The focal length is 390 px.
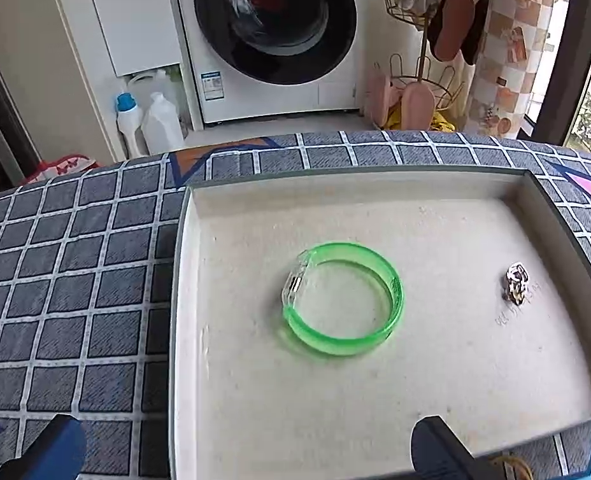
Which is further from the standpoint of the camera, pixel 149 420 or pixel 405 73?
pixel 405 73

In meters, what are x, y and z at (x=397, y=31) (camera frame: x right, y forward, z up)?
(0.371, 1.221, 0.744)

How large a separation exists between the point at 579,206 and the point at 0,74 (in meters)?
1.165

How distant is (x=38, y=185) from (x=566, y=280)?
494 mm

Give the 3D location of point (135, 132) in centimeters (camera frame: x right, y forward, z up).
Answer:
(-50.4, 117.2, 36.7)

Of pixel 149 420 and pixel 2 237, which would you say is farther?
pixel 2 237

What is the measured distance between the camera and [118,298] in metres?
0.256

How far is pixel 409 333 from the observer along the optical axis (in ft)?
0.760

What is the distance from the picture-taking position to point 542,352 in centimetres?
22.0

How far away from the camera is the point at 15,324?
24.0cm

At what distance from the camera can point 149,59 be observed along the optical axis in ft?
3.870

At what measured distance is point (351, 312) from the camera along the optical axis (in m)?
0.241

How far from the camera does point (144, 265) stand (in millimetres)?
275

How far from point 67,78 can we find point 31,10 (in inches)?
9.02

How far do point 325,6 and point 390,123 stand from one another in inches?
19.96

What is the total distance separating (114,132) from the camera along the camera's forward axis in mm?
1106

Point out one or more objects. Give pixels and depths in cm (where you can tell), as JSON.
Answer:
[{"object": "grey checked cloth", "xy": [65, 303], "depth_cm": 25.3}, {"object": "green bangle", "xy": [342, 300]}]

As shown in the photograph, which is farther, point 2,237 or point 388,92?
point 388,92
